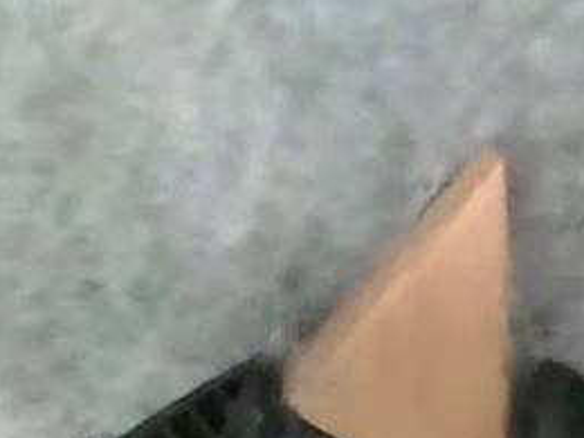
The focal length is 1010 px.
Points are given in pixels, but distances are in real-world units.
(1) How far from the spot at pixel (108, 421) is the spot at pixel (425, 347)? Round it.
Solution: 0.04 m
(2) camera to the spot at pixel (108, 421) distance pls
Round it.
Solution: 0.12 m
(3) What distance separates the spot at pixel (279, 311) from the spot at pixel (180, 149)? Round it.
Solution: 0.02 m
(4) Give me the range from the camera to the spot at pixel (144, 46). Round it.
Solution: 0.11 m
(5) Could you work out the distance between the spot at pixel (344, 371) and the spot at pixel (144, 46)? Round it.
Solution: 0.04 m
(6) Say the depth of the spot at pixel (279, 311). Round it.
Solution: 0.12 m
(7) Guess how far the spot at pixel (180, 149) is from the lens. Round it.
Solution: 0.11 m
(8) The spot at pixel (308, 326) — depth? Round it.
Solution: 0.12 m
